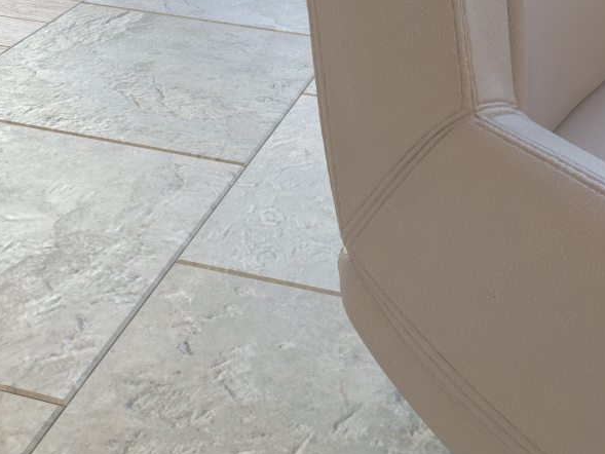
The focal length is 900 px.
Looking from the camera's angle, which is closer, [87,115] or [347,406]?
[347,406]

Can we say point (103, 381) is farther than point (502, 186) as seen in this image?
Yes

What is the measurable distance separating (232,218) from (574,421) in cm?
100

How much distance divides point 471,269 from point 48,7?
1.99 metres

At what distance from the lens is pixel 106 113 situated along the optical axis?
187 cm

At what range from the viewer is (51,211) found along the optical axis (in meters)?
1.53

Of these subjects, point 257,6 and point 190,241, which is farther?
point 257,6

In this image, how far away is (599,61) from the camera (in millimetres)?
1012

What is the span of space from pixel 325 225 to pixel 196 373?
435mm

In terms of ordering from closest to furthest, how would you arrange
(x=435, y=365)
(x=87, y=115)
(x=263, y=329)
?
1. (x=435, y=365)
2. (x=263, y=329)
3. (x=87, y=115)

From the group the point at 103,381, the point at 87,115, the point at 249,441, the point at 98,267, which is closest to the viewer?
the point at 249,441

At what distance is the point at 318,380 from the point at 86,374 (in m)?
0.31

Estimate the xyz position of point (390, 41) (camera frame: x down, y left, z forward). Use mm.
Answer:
(-135, -65, 692)

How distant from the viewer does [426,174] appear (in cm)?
69

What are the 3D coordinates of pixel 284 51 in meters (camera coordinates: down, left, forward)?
(-0.41, 0.04, 2.20)

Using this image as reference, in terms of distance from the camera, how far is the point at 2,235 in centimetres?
145

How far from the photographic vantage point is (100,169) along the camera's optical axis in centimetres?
166

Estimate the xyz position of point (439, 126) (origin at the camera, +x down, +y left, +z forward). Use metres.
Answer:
(-0.07, -0.10, 0.68)

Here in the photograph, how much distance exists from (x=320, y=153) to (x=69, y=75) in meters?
0.64

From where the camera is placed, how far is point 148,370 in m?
1.18

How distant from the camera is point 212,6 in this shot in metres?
2.45

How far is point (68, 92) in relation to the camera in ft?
6.38

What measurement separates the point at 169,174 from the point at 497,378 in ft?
3.63
